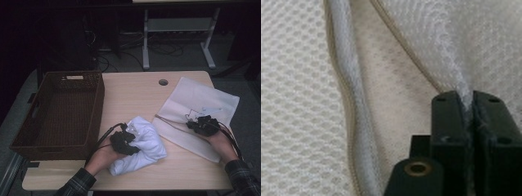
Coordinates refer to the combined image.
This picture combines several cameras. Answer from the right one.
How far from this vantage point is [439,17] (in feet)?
0.34

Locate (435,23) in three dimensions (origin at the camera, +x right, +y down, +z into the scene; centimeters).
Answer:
(1.4, -2.4, 10.3)

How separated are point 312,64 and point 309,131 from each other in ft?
0.07

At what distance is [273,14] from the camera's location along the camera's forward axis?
0.13 metres

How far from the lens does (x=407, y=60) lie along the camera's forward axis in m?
0.11

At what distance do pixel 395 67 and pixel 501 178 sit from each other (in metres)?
0.06

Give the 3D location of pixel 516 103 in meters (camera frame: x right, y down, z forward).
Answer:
(0.041, 0.002, 0.100)

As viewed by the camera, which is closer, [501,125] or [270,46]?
[501,125]

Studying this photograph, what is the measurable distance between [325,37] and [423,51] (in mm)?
33

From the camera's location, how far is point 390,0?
11.4 centimetres

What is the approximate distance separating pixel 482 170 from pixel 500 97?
34 mm

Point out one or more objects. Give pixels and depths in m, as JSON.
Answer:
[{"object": "zipper", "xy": [346, 88], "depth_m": 0.101}]

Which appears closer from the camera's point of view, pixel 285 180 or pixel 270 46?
pixel 285 180

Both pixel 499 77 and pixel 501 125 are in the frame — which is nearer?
pixel 501 125

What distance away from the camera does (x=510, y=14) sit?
0.410 feet

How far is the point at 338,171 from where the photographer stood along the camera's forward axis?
9.0 centimetres

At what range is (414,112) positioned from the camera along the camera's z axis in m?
0.10

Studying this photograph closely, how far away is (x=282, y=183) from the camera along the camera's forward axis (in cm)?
9.0
